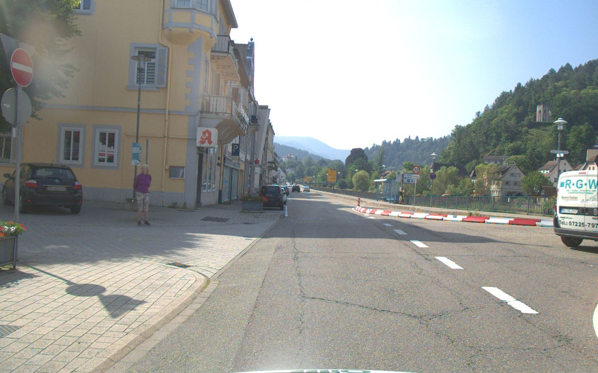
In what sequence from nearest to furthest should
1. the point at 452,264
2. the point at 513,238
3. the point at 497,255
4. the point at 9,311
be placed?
the point at 9,311
the point at 452,264
the point at 497,255
the point at 513,238

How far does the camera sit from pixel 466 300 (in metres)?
6.71

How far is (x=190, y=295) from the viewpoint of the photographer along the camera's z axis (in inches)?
260

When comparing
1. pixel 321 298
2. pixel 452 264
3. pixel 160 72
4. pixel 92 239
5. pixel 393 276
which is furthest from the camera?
pixel 160 72

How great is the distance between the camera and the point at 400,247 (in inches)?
460

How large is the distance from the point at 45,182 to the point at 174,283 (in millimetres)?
10383

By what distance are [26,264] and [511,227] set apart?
15399mm

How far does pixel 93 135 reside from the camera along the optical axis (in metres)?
22.4

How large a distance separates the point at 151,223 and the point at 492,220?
13911 mm

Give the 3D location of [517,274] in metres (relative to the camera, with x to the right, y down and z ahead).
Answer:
(3.63, 1.49, 8.56)

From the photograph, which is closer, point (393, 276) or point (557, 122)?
point (393, 276)

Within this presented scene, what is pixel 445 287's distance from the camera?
24.6ft

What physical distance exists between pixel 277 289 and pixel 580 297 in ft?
13.8

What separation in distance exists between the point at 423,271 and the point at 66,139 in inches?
763

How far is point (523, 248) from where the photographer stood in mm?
11963

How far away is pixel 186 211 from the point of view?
20511mm

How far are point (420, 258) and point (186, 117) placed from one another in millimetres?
14770

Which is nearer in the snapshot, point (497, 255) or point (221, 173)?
point (497, 255)

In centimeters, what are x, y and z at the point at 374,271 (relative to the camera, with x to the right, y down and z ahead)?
(121, 144, 867)

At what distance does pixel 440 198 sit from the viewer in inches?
1578

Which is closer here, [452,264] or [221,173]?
[452,264]

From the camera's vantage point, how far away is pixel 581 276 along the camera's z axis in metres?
8.53

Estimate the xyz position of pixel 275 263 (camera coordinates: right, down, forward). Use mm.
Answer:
(-523, 1416, 9294)
